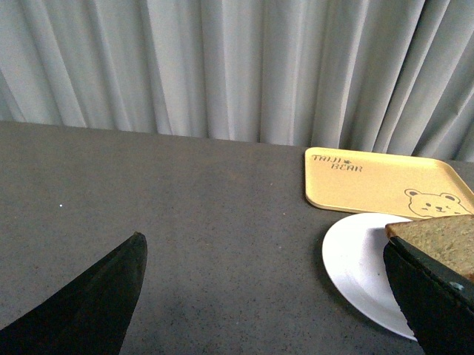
gap between jaw tips and the slice seen at 445,238? No need to be exact.

About 37 cm

gap between jaw tips and the plate seen at 354,242? No need to be exact.

About 36 cm

